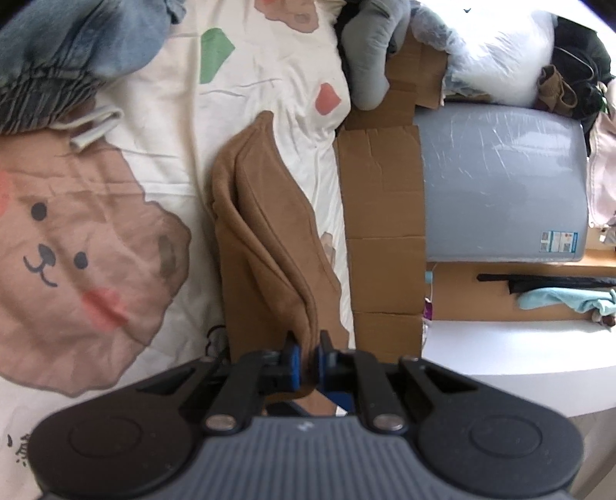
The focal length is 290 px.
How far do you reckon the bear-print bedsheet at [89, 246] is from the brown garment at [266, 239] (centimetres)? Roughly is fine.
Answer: 12 centimetres.
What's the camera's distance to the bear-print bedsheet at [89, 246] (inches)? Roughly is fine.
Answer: 5 inches.
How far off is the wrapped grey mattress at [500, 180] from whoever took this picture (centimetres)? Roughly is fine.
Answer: 60 centimetres.
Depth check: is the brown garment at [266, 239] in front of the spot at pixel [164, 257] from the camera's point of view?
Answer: Yes.
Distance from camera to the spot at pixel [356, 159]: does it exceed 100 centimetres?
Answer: No.
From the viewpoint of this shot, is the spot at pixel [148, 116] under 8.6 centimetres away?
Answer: No.
